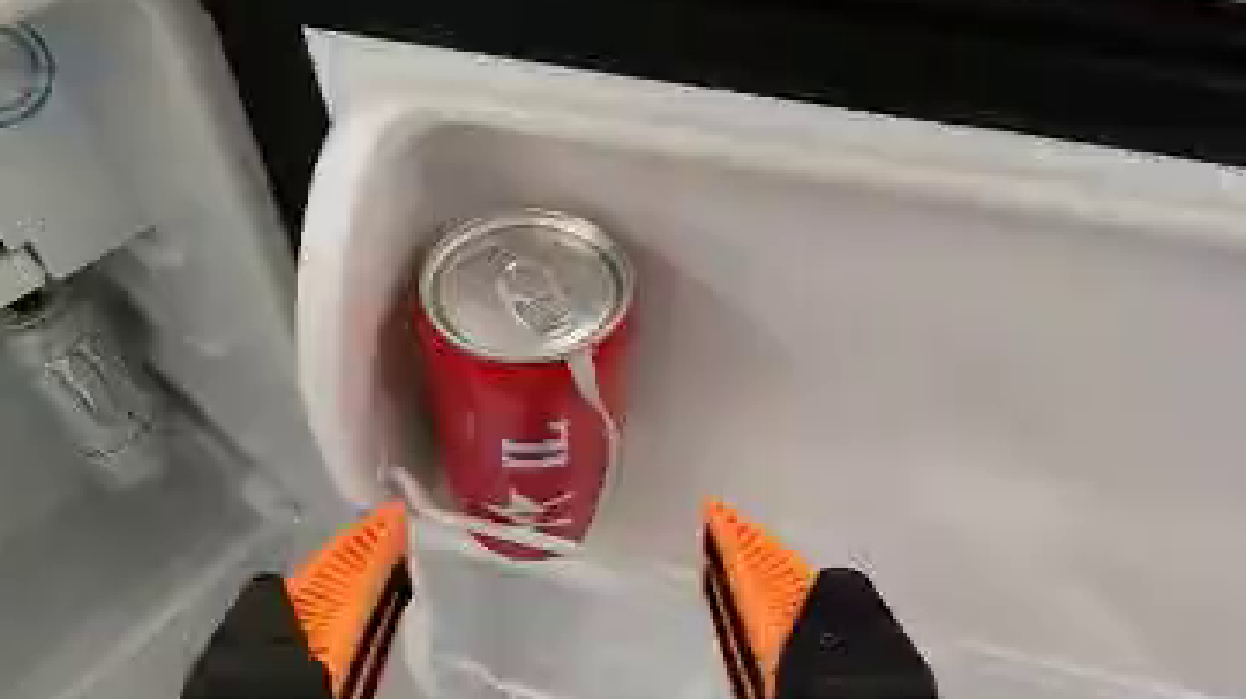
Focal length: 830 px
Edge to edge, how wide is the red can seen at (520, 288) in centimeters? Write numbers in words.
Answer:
five centimetres
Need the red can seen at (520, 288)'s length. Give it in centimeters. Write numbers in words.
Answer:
nine centimetres
